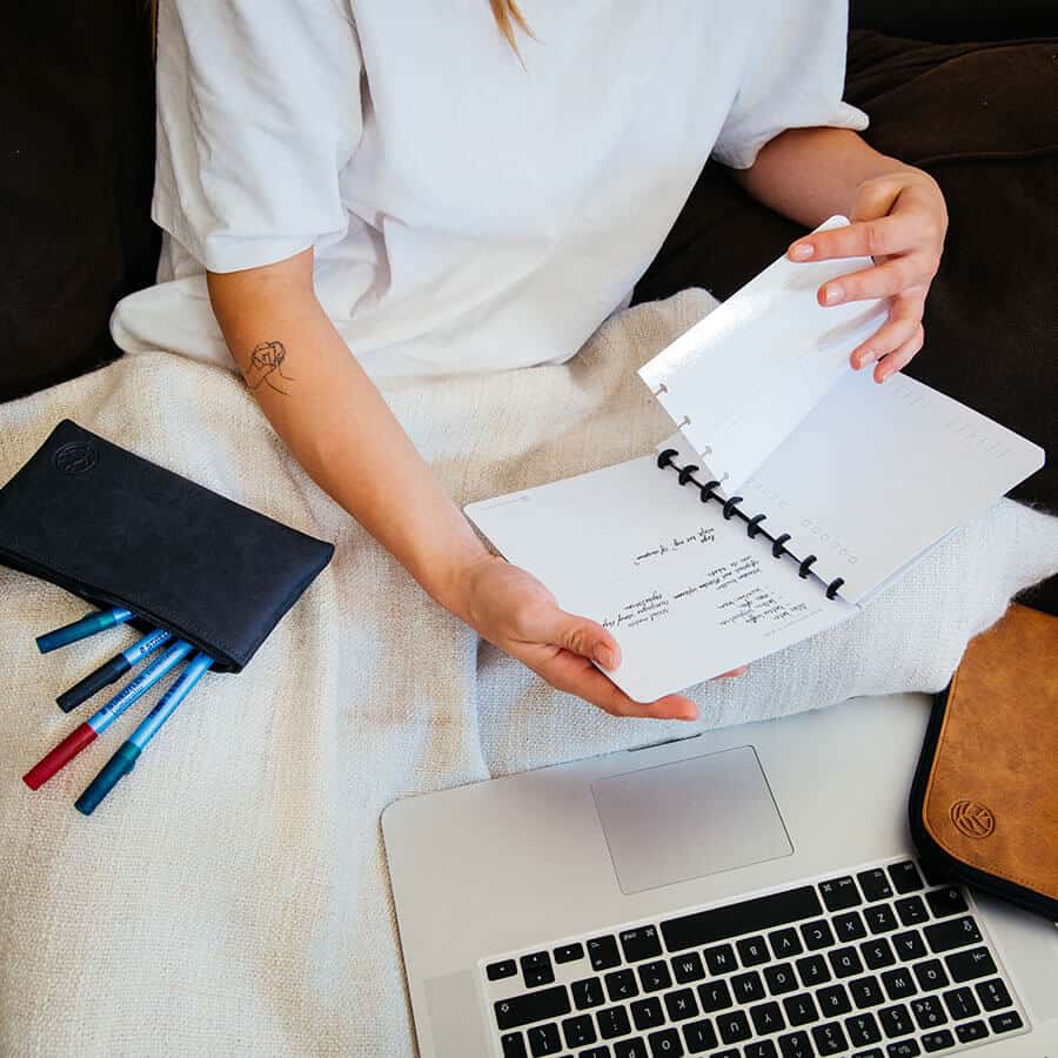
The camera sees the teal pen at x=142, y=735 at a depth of 88.8cm.
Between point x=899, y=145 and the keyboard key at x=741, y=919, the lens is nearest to the keyboard key at x=741, y=919.
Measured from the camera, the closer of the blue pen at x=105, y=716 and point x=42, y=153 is the blue pen at x=105, y=716.
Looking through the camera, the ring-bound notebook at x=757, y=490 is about 98.3cm away.
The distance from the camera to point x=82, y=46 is 103.1cm.
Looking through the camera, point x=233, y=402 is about 102.9cm away.
